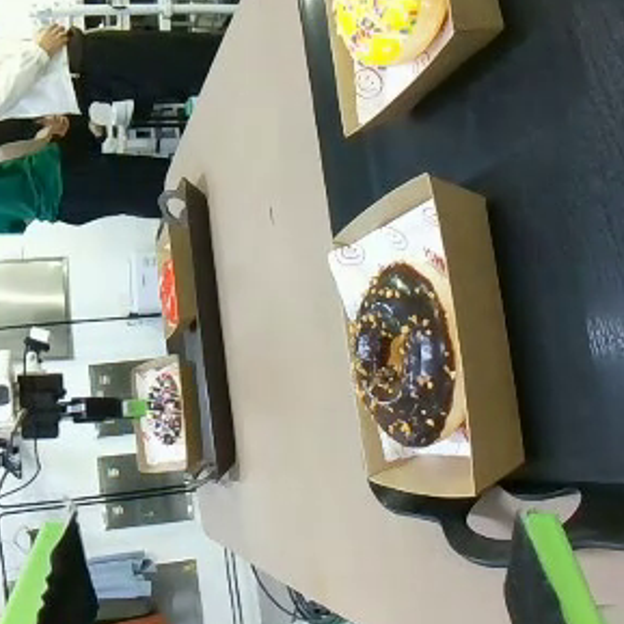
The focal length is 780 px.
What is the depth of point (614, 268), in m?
0.275
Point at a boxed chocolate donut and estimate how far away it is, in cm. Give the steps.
Pixel: (415, 275)
Opposite edges: (399, 188), (452, 495)
Size in the image = √((452 − 399)² + (495 − 188)²) = 312 px
True size ≈ 14.5 cm
Depth = focal length × true size / size in the image = 780 × 14.5 / 312 = 36.2 cm
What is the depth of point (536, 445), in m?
0.329
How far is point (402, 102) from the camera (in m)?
0.385
